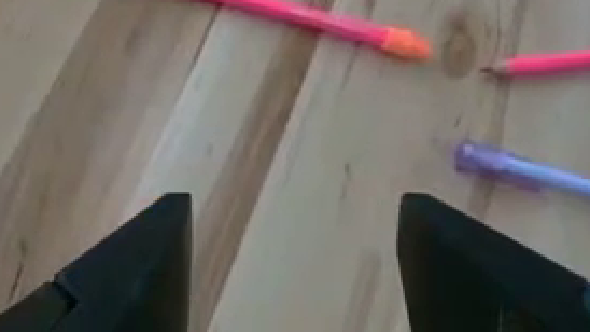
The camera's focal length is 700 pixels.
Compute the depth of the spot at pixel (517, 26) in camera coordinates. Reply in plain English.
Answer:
About 348 mm from the camera.
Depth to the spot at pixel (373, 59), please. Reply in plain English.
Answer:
Its depth is about 307 mm.
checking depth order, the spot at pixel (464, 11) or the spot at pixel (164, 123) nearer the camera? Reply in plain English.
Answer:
Should be the spot at pixel (164, 123).
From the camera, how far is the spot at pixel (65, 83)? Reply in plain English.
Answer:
Maybe 249 mm.
